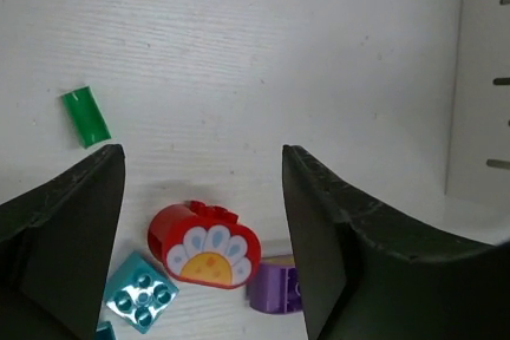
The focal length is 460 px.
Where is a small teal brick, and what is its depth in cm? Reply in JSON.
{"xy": [137, 292], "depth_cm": 26.1}
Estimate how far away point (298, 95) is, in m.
0.322
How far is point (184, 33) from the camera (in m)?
0.290
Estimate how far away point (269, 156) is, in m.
0.315
